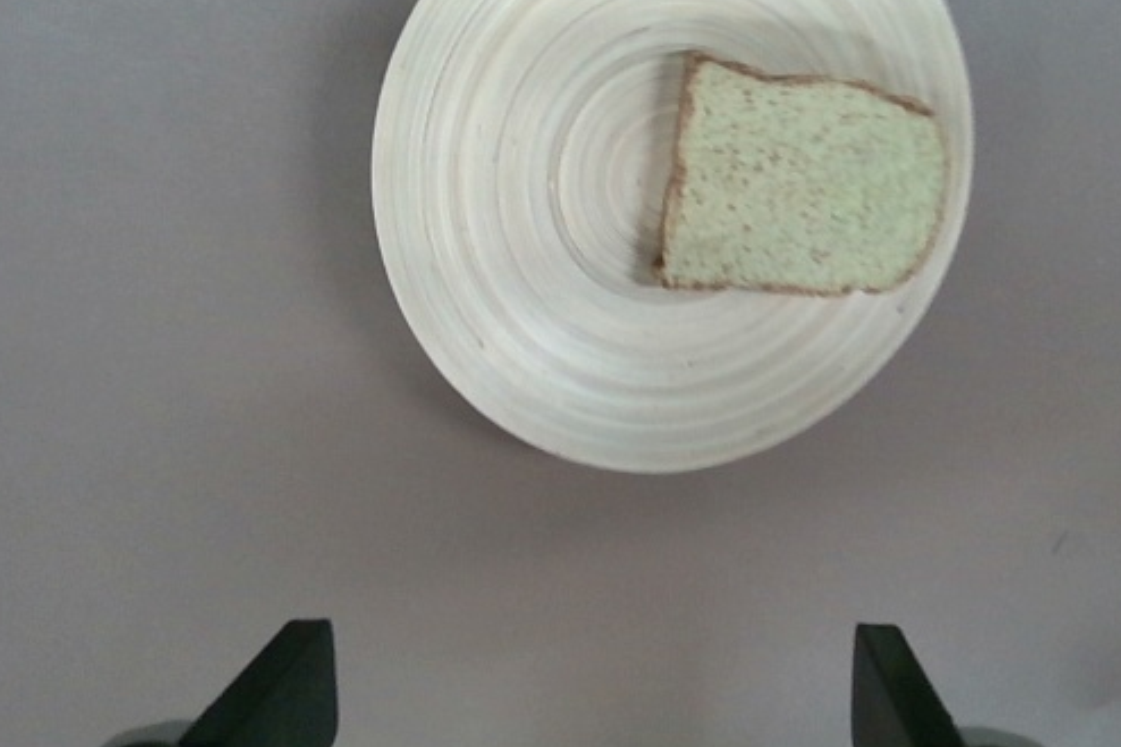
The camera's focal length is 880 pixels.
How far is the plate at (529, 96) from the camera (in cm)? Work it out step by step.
True size ≈ 29.8 cm
Edge pixels: (375, 156), (970, 156)
Apparent size = 970 - 375 = 595 px
Depth = focal length × true size / apparent size = 880 × 29.8 / 595 = 44.1 cm
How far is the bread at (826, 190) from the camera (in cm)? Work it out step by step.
True size ≈ 14.3 cm
Edge pixels: (672, 168), (943, 208)
Apparent size = √((943 - 672)² + (208 - 168)²) = 274 px
Depth = focal length × true size / apparent size = 880 × 14.3 / 274 = 45.9 cm
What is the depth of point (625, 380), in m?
0.474
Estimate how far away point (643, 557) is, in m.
0.543
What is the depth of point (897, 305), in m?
0.482
